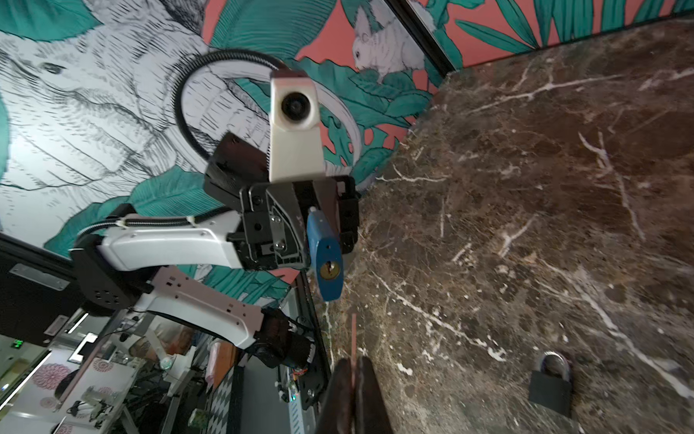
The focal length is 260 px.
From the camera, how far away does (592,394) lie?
224 mm

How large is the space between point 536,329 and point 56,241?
3.275 feet

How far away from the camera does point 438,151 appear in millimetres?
597

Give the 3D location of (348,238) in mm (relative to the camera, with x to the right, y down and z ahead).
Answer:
(2, 20, 247)

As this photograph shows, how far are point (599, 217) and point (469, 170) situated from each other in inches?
8.82

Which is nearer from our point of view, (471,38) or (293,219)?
(293,219)

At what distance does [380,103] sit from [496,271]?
0.583 metres

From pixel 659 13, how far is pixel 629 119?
20.1 cm

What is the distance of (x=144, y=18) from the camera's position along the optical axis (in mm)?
574

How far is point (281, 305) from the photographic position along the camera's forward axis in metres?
0.826

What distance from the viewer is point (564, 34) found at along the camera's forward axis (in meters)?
0.486

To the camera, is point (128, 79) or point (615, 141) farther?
point (128, 79)

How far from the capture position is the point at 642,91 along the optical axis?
0.321m

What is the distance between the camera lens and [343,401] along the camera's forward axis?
6.9 cm

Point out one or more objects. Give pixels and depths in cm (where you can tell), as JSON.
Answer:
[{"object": "thin strip", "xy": [354, 335]}, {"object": "brass keyhole", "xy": [328, 270], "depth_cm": 13.9}]

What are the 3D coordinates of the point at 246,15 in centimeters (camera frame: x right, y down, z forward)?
(-23.7, -44.3, 62.6)

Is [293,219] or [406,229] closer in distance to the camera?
[293,219]

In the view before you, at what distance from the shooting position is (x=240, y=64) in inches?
25.55
